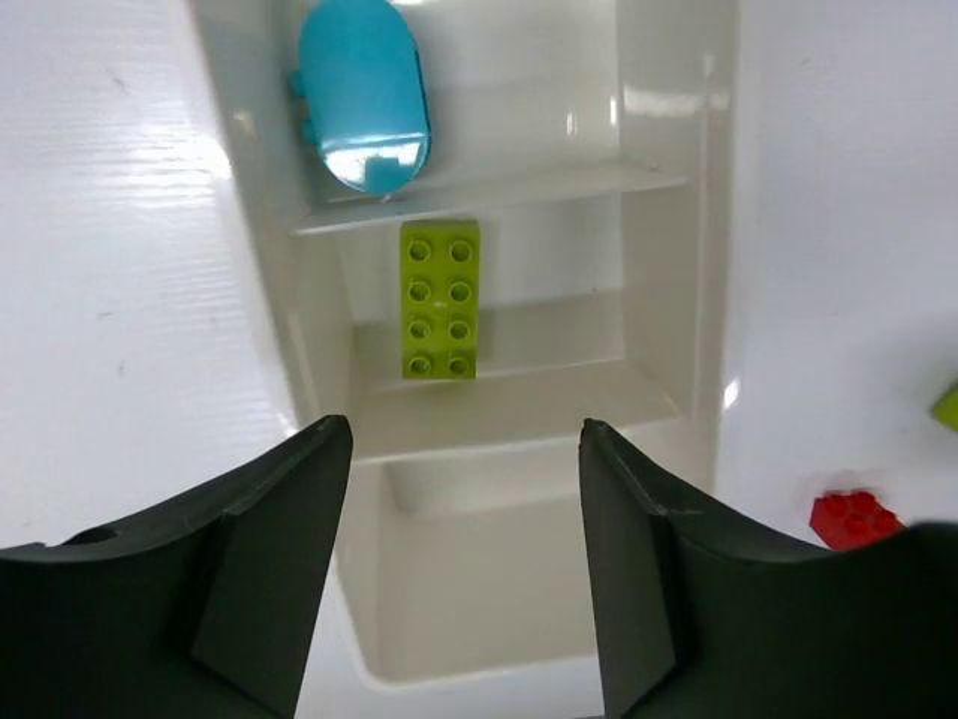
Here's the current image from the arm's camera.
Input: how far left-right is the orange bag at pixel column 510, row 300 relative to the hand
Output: This photo doesn't show any orange bag.
